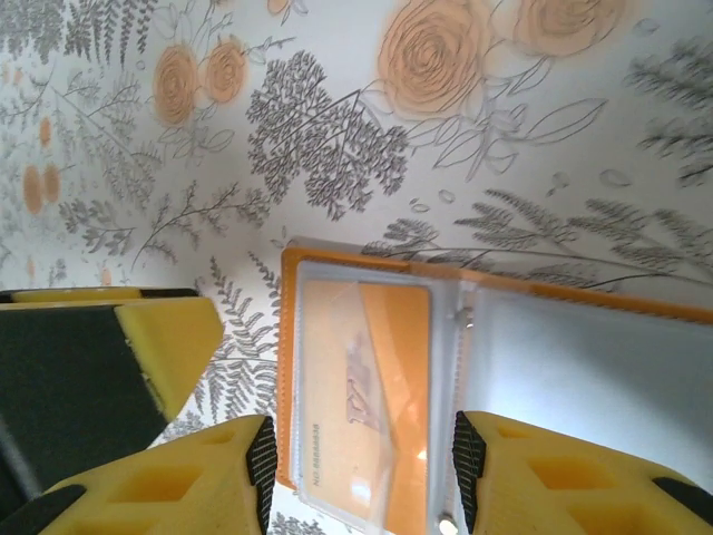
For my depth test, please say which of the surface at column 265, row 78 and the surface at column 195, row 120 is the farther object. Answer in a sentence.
The surface at column 195, row 120 is further away.
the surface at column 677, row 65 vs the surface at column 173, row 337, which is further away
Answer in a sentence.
The surface at column 173, row 337 is more distant.
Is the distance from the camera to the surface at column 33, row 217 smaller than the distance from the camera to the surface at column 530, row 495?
No
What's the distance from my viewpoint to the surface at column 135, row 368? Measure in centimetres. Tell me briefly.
Roughly 11.5 centimetres from the viewpoint.
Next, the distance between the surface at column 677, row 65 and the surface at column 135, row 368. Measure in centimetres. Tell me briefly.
About 15.6 centimetres, straight-line.
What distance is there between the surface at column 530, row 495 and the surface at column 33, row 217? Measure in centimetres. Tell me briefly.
About 42.2 centimetres apart.
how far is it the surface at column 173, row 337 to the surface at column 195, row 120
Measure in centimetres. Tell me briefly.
Roughly 13.2 centimetres in a straight line.
